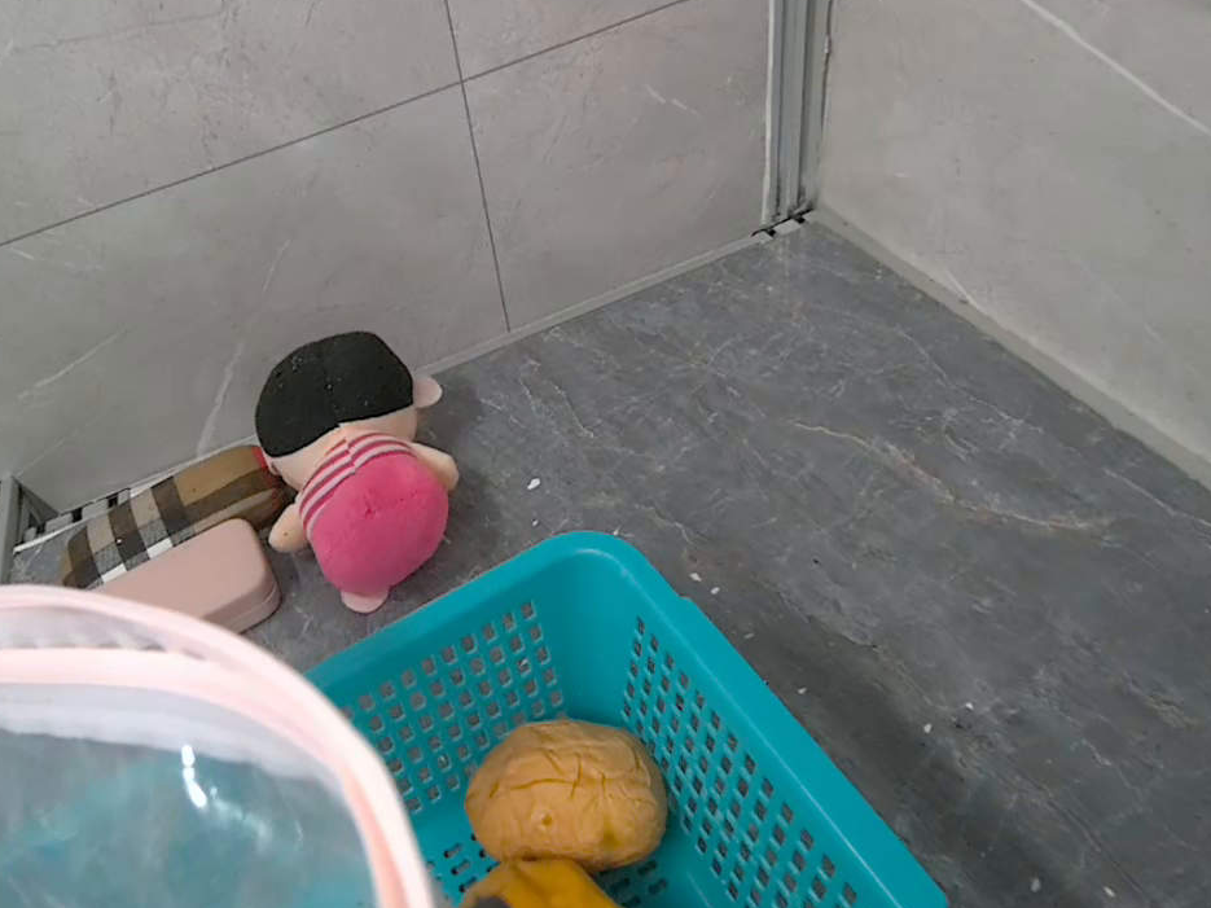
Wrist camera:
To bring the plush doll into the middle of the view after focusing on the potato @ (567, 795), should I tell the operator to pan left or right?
Left.
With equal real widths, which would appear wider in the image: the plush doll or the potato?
The potato.
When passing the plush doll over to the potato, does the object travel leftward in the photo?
No.
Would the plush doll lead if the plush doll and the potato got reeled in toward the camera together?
No.
